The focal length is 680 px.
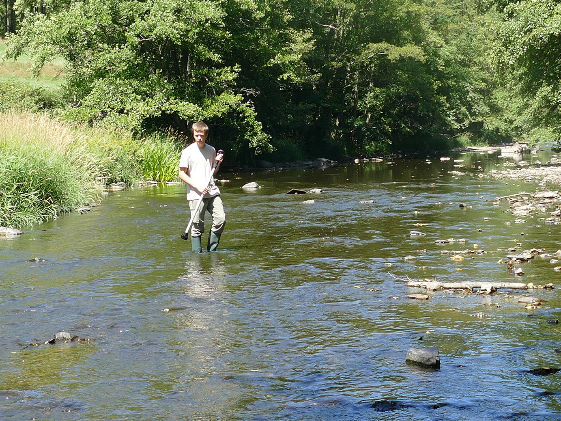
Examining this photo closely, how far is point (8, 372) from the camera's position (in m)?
5.30

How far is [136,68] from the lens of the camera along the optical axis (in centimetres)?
3168

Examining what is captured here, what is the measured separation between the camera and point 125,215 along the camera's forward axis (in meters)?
16.0

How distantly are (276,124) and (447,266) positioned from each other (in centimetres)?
3366

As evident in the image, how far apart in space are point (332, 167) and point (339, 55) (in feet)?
40.5

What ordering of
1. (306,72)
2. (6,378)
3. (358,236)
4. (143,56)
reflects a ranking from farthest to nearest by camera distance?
1. (306,72)
2. (143,56)
3. (358,236)
4. (6,378)

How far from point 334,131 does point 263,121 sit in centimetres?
1163

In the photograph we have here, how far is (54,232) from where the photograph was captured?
13407 millimetres

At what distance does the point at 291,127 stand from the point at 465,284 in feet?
119

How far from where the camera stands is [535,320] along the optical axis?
6.43 m

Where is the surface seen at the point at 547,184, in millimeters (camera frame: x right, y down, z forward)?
(8449, -810, 21841)

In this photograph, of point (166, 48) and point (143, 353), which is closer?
point (143, 353)

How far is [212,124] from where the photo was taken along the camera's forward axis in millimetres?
35911

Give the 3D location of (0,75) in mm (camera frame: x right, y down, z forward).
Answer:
(-18298, -8805, 44400)

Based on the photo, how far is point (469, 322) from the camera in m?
6.48

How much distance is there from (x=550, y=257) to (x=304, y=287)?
12.1 ft

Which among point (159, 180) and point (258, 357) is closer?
point (258, 357)

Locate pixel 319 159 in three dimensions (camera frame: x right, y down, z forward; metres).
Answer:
(2.48, -3.26, 43.71)

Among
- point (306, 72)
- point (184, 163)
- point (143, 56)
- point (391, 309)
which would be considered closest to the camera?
point (391, 309)

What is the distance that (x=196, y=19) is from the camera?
1184 inches

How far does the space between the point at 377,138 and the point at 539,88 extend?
20.5 m

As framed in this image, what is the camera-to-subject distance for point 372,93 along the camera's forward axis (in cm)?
5188
